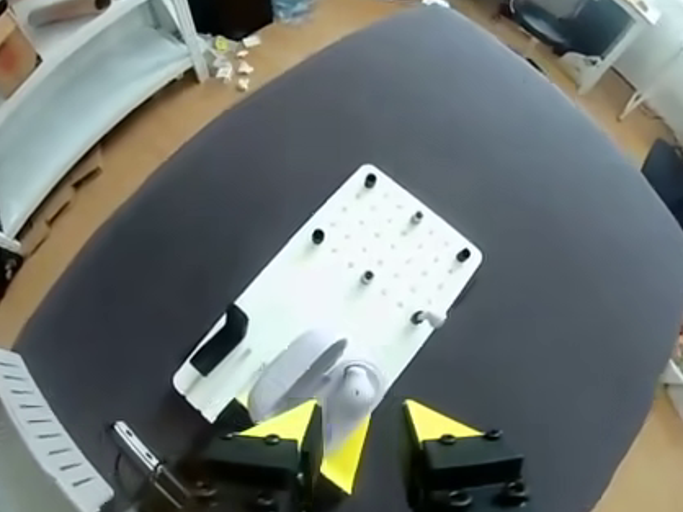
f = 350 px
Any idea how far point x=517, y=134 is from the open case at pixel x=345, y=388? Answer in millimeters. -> 418 millimeters or so.
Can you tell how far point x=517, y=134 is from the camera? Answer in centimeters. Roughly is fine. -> The depth is 40 centimeters.
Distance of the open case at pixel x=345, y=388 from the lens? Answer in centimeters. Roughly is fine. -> It's roughly 13 centimeters from the lens.
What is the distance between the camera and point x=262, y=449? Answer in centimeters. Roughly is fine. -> The camera is 8 centimeters from point x=262, y=449.
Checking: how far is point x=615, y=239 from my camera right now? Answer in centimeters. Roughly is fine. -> The depth is 37 centimeters.
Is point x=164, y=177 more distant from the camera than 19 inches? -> no
